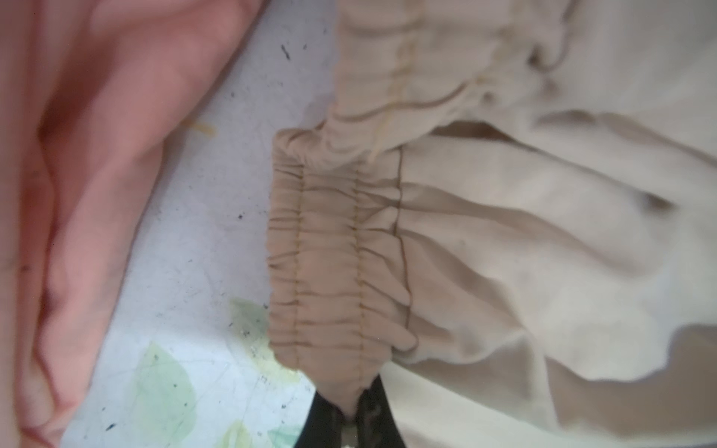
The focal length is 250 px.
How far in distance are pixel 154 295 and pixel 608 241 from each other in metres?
0.163

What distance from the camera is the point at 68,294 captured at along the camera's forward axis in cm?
8.1

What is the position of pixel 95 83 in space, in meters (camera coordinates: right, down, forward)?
(-0.070, -0.034, 0.069)

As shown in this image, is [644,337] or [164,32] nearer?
[164,32]

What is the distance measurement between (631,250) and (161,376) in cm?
18.1

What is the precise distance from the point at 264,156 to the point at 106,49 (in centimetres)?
4.7

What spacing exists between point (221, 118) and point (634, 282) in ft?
0.490

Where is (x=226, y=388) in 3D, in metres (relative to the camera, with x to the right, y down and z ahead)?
(-0.053, 0.070, 0.109)

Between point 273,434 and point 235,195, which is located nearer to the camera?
point 235,195

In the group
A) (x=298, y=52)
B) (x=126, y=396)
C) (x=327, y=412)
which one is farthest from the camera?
(x=126, y=396)

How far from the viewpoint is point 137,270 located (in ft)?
0.316

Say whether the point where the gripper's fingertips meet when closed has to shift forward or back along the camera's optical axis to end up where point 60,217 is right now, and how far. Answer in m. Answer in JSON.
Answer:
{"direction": "back", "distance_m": 0.020}

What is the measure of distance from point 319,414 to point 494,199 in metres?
0.076

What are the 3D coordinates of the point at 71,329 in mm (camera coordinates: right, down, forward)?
(-96, 37, 87)

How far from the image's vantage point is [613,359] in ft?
0.303

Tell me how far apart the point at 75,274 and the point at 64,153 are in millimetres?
35

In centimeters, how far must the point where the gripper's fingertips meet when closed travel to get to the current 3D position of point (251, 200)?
6.7

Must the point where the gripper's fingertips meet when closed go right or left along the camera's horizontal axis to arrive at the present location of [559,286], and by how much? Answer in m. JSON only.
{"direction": "right", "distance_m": 0.070}

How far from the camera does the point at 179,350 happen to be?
0.104 m

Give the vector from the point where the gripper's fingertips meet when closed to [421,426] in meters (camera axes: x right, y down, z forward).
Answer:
(0.031, 0.032, 0.012)

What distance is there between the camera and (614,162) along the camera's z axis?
0.073m

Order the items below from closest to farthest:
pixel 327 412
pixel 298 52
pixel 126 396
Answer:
pixel 327 412 < pixel 298 52 < pixel 126 396

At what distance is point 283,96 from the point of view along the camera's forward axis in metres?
0.088

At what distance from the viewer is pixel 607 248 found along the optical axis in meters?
0.082

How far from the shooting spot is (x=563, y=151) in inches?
2.89

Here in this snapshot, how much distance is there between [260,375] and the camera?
109mm

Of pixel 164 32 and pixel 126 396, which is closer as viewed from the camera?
pixel 164 32
